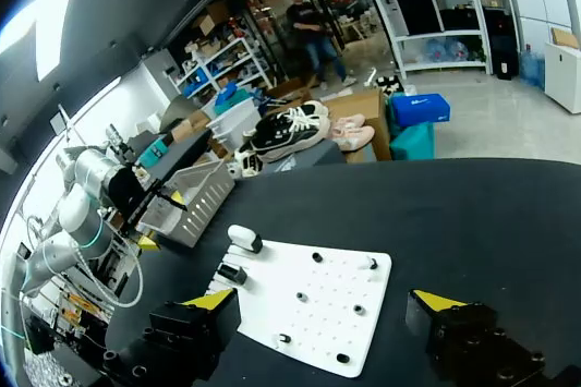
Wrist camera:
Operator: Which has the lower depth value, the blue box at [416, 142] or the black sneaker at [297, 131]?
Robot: black sneaker
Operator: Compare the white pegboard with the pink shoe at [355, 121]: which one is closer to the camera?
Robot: white pegboard
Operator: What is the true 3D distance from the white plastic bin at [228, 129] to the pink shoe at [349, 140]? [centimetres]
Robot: 120.1
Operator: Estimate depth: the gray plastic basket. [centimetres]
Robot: 50.2
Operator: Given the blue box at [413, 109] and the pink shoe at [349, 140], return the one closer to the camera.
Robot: pink shoe
